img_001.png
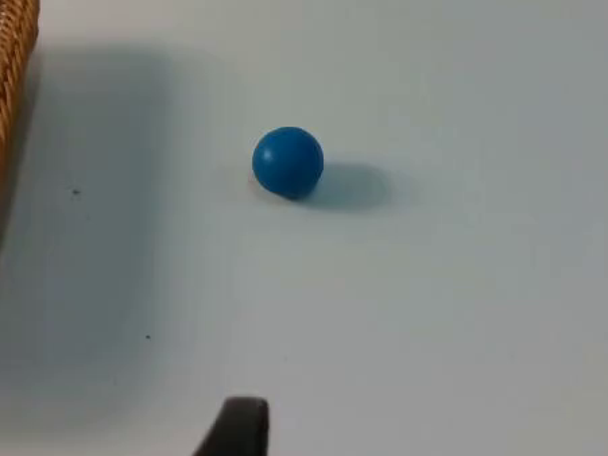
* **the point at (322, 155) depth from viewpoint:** 508 millimetres
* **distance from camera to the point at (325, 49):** 620 millimetres
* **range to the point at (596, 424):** 421 millimetres
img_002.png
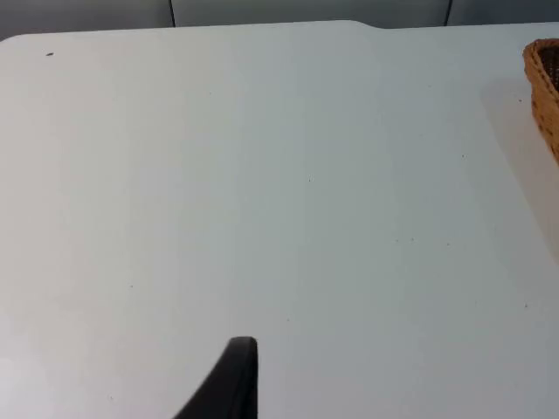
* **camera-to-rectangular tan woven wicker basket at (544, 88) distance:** 547 millimetres
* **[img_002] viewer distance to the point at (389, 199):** 532 millimetres
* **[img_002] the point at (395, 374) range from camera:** 413 millimetres
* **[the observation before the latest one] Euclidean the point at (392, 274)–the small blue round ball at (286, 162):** 92 millimetres
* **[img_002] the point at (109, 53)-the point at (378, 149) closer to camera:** the point at (378, 149)
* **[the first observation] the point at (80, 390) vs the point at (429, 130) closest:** the point at (80, 390)
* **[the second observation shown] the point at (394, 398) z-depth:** 401 millimetres
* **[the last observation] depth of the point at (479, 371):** 415 millimetres
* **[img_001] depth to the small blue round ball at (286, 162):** 491 millimetres
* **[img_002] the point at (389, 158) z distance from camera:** 571 millimetres
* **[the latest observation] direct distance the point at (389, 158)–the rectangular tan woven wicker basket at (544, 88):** 168 millimetres
